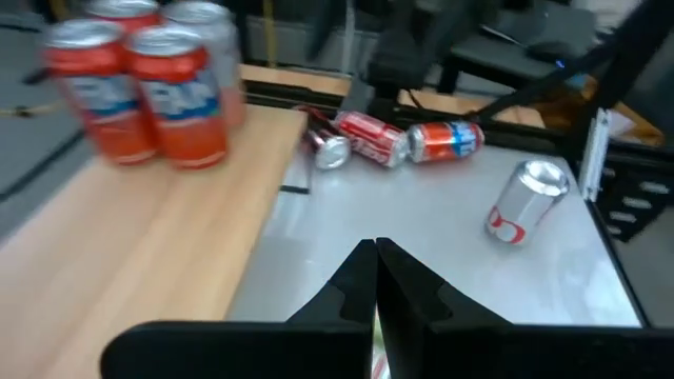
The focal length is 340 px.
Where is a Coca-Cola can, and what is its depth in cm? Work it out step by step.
Position in the image: (537, 187)
Edges: (496, 236), (554, 164)
Size in the image = sqrt((554 - 496)^2 + (236 - 164)^2) = 92 px
Actual size: about 12.1 cm
Depth = focal length * actual size / size in the image = 340 * 12.1 / 92 = 44.7 cm
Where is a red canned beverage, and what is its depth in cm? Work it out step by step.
Position in the image: (172, 72)
Edges: (157, 27), (203, 166)
Size in the image = sqrt((203 - 157)^2 + (166 - 27)^2) = 146 px
Actual size: about 12.5 cm
Depth = focal length * actual size / size in the image = 340 * 12.5 / 146 = 29.1 cm
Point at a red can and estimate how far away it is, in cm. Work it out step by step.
Position in the image: (377, 138)
Edges: (335, 119), (407, 155)
Size in the image = sqrt((407 - 335)^2 + (155 - 119)^2) = 80 px
Actual size: about 13.7 cm
Depth = focal length * actual size / size in the image = 340 * 13.7 / 80 = 58.2 cm
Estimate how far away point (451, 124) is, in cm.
58.5
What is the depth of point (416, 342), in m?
0.065
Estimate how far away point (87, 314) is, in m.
0.235
